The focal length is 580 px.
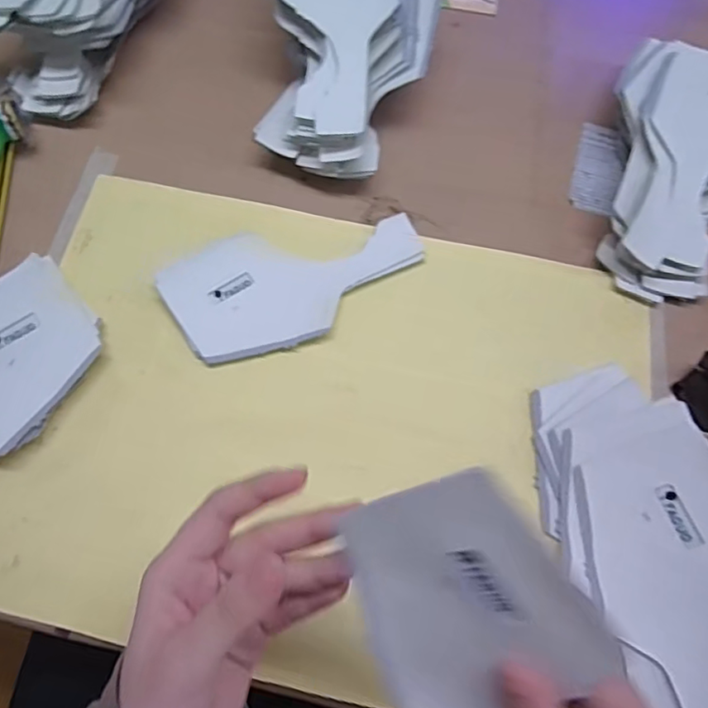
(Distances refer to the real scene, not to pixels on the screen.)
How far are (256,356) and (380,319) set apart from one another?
0.095 metres

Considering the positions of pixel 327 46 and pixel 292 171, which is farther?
pixel 292 171

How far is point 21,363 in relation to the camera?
1.217ft

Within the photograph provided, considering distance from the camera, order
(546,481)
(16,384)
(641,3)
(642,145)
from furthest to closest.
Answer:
(641,3) → (642,145) → (546,481) → (16,384)

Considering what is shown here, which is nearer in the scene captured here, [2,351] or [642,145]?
[2,351]

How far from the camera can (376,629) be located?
256mm

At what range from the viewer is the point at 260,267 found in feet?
1.409

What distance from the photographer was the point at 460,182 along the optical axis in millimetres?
479

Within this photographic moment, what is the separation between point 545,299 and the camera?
455 millimetres

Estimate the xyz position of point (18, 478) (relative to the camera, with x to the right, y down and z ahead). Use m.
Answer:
(-0.223, 0.081, 0.373)

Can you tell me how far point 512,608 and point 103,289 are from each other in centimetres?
33.6

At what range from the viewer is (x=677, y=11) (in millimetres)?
560

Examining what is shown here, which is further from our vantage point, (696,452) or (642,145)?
(642,145)

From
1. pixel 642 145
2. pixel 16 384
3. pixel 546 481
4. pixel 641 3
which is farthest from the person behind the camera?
pixel 641 3

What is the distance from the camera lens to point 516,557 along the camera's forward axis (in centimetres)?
21.4

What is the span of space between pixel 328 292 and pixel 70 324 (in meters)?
0.185

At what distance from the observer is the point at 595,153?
497 millimetres

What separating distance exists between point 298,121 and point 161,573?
31.5 centimetres

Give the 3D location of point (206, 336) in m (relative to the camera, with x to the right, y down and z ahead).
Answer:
(-0.108, -0.014, 0.409)

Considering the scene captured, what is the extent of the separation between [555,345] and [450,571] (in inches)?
10.26

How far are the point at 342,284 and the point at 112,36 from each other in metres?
0.276

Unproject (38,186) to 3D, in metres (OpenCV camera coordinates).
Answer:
(-0.256, -0.136, 0.432)

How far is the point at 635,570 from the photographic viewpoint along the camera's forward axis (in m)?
0.388
